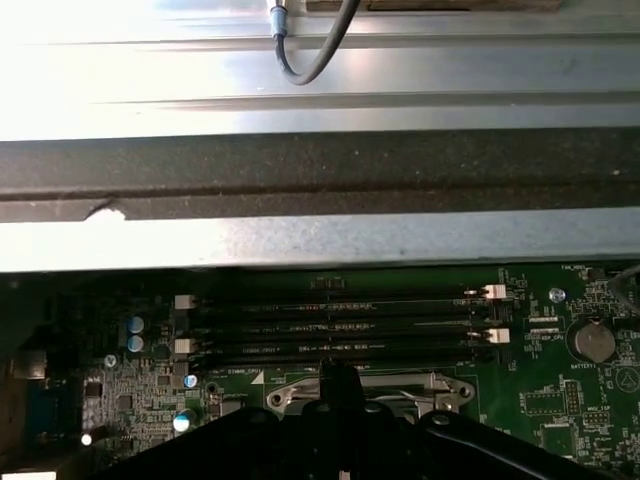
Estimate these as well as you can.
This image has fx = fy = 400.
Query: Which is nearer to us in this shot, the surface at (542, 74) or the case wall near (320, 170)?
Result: the case wall near (320, 170)
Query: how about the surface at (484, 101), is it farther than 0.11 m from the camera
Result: yes
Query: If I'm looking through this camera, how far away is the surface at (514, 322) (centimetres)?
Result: 20.6 cm
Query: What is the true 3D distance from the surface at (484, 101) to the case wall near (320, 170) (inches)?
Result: 9.1 in
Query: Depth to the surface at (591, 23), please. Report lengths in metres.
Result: 0.252 m
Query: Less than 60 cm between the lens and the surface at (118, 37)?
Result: yes
